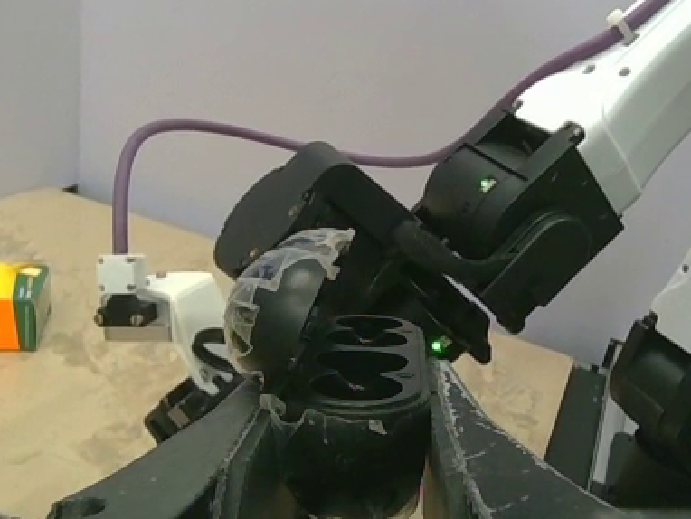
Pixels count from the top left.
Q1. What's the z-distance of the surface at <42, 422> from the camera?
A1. 50.9 centimeters.

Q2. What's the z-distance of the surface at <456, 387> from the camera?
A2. 12.5 centimeters.

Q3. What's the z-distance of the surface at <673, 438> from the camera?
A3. 40.9 centimeters.

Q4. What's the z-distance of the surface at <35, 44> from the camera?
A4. 87.3 centimeters.

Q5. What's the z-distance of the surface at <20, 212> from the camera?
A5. 85.8 centimeters.

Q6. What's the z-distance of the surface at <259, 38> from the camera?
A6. 82.1 centimeters.

